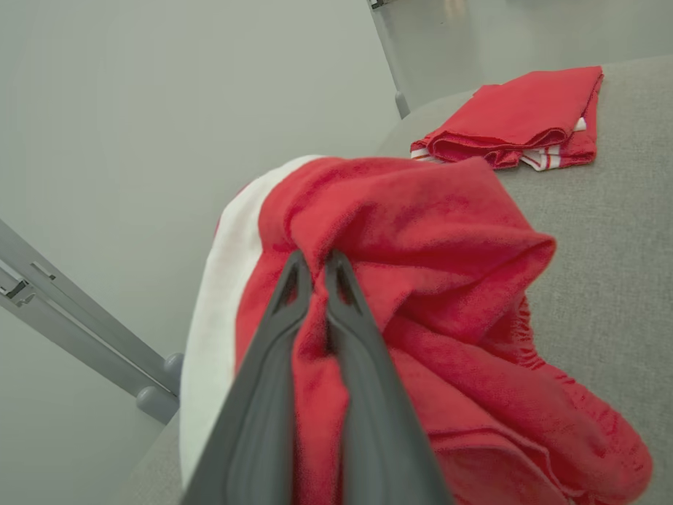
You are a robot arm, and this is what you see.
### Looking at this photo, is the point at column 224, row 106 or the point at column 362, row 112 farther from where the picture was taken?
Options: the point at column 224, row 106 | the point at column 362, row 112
the point at column 362, row 112

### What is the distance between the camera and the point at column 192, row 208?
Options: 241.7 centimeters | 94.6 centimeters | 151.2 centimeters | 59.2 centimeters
59.2 centimeters

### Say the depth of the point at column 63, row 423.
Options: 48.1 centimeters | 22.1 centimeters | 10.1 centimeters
48.1 centimeters

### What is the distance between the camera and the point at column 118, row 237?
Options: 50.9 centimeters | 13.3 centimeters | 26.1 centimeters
50.9 centimeters

